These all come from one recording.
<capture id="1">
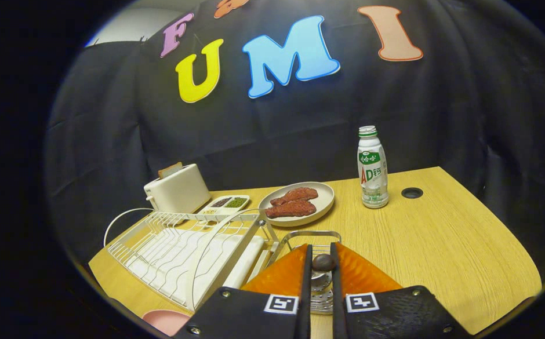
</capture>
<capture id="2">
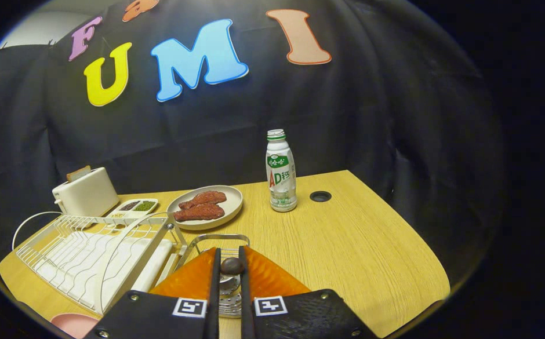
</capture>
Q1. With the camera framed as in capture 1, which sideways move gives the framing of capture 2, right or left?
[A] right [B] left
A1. [A] right

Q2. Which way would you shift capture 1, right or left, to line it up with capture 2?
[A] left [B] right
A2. [A] left

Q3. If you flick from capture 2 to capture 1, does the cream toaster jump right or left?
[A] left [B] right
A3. [B] right

